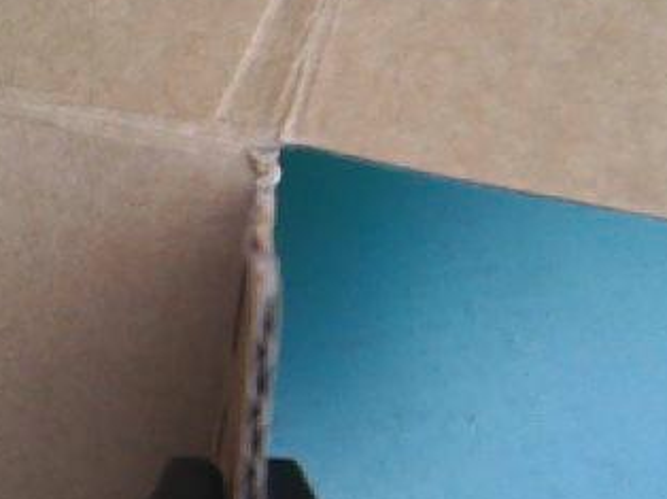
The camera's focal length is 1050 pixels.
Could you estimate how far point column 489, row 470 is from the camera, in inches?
Roughly 12.5 inches from the viewpoint.

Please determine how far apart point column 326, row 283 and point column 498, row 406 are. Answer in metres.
Close to 0.064 metres.

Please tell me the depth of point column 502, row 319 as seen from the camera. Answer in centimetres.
I'd say 33.1 centimetres.

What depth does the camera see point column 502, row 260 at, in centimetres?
Somewhere near 33.5 centimetres.

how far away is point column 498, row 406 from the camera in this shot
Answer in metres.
That's 0.324 metres.

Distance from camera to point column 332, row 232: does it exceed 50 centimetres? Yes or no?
No

